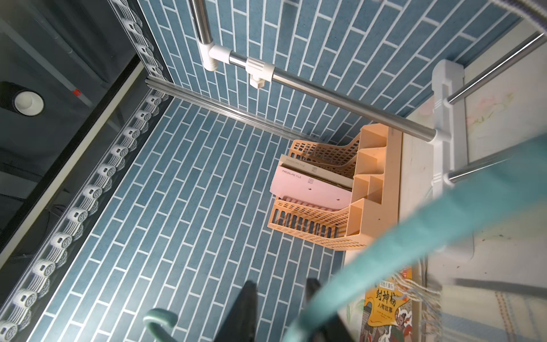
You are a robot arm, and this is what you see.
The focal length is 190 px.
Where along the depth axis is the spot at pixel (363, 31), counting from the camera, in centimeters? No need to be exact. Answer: 44 centimeters
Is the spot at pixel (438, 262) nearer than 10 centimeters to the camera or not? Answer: no
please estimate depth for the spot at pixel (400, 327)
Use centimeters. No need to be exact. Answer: 34 centimeters
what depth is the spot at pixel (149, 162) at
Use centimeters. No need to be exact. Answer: 72 centimeters
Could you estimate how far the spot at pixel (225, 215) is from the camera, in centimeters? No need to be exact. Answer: 71 centimeters
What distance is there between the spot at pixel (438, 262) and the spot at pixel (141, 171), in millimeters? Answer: 877 millimeters
